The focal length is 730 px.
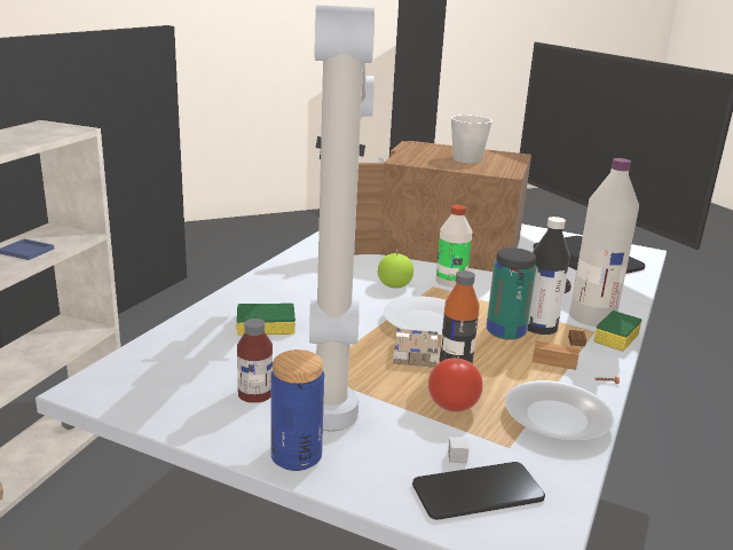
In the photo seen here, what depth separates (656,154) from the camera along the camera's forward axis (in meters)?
1.508

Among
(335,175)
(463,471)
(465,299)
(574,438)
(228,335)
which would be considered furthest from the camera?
(228,335)

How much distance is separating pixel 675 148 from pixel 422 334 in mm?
661

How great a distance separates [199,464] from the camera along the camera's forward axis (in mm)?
976

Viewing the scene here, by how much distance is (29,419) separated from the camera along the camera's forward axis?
206.3cm

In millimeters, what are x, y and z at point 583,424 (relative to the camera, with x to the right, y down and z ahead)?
(319, 220, 1079)

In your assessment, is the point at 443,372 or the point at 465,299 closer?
the point at 443,372

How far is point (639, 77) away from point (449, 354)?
0.762 m

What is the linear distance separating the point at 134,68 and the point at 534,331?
5.835ft

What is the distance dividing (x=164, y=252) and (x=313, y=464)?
2048 mm

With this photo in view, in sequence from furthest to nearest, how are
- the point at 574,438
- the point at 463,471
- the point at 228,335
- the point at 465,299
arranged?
the point at 228,335
the point at 465,299
the point at 574,438
the point at 463,471

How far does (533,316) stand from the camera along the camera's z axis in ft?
4.408

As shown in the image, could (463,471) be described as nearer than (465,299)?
Yes

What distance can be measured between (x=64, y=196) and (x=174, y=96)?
94.0 centimetres

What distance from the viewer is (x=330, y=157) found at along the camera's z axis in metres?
0.890

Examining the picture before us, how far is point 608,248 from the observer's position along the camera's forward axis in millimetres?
1329

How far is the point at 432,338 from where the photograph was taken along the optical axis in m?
1.258

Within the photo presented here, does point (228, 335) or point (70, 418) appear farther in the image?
point (228, 335)

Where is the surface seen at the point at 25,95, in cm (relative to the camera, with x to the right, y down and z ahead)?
(-98.6, -51.9, 212.4)

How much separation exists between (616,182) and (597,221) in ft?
0.250

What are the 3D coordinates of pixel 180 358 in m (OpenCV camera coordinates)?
(-0.306, 0.137, 1.207)

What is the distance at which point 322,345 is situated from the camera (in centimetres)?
100.6

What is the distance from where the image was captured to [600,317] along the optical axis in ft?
4.537
